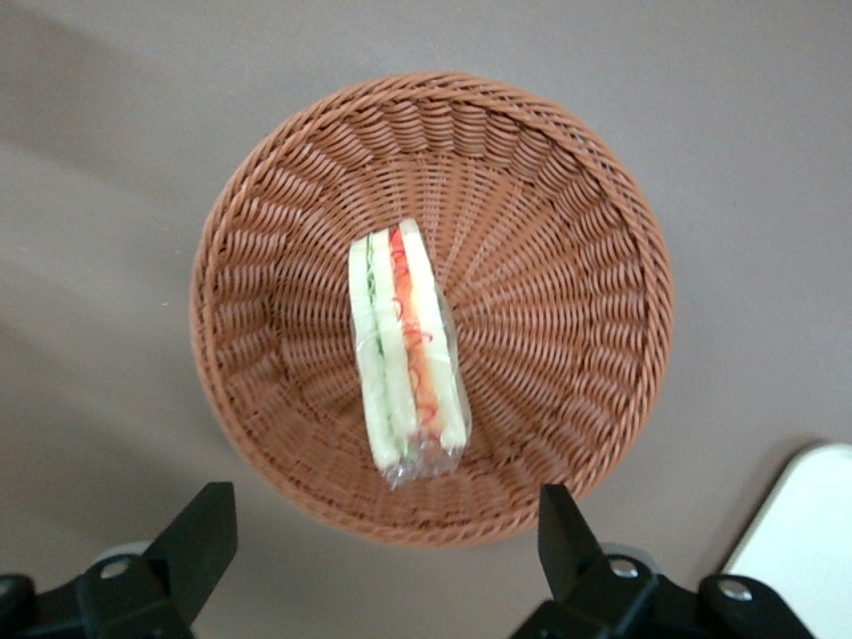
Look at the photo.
- Would someone who claims the round reddish-brown basket at x=559, y=306 lies right of the image centre be mistaken?
= no
- Which way should the wrist camera pan, right or left, to push the round reddish-brown basket at x=559, y=306 out of the image soonest?
= left
